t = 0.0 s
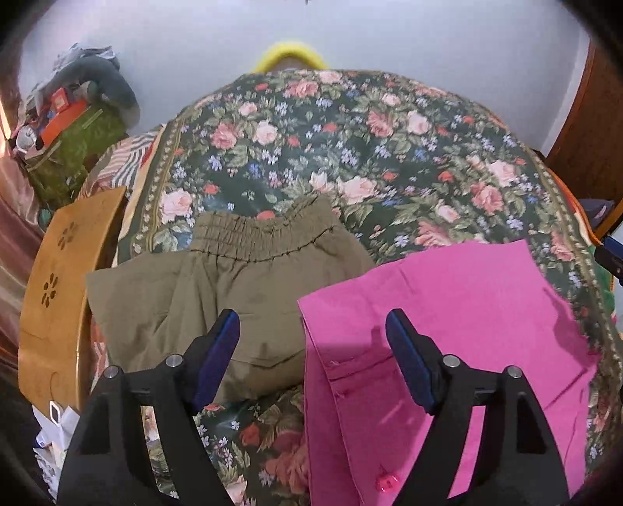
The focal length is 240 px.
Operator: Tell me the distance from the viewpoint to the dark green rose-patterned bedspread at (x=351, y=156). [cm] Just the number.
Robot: 34.6
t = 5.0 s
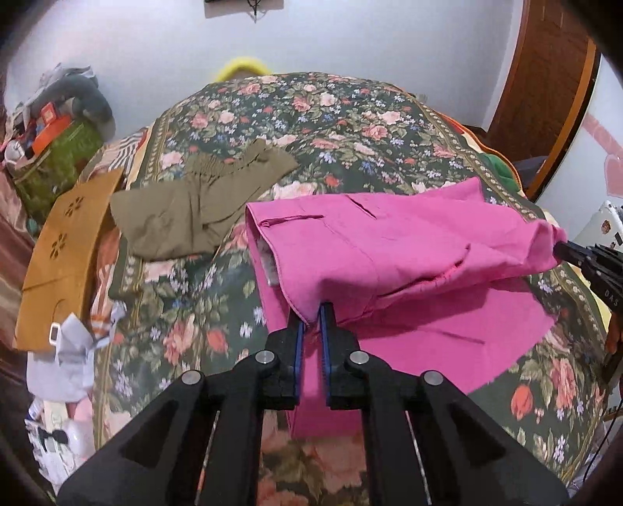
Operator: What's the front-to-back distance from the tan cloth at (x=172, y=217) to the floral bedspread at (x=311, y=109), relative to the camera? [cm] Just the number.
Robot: 19.7
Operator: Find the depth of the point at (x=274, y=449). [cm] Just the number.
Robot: 11.5
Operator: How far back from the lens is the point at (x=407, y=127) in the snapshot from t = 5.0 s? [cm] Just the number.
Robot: 46.0
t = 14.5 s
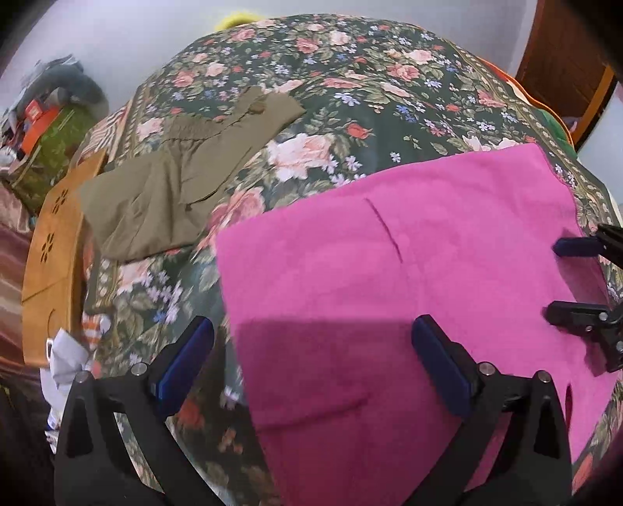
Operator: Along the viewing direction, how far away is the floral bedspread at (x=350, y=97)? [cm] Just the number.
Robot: 20.2
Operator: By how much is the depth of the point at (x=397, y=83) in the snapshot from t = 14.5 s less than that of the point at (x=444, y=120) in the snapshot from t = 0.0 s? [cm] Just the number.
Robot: 6.0
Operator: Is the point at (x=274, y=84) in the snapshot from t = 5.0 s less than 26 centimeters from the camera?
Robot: Nope.
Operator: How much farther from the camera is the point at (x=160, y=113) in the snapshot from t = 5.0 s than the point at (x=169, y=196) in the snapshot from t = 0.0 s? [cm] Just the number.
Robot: 76.2
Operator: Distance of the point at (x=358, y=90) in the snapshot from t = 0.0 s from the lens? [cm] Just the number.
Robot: 38.0
